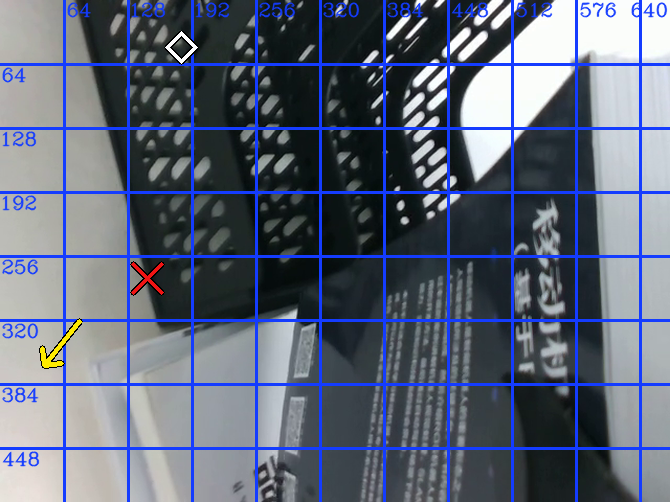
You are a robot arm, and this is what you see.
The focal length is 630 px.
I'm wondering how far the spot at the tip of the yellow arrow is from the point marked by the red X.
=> 8.1 cm
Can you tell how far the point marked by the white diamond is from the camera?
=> 35.9 cm
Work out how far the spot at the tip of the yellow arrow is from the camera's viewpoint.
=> 35.6 cm
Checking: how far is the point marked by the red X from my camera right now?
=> 40.7 cm
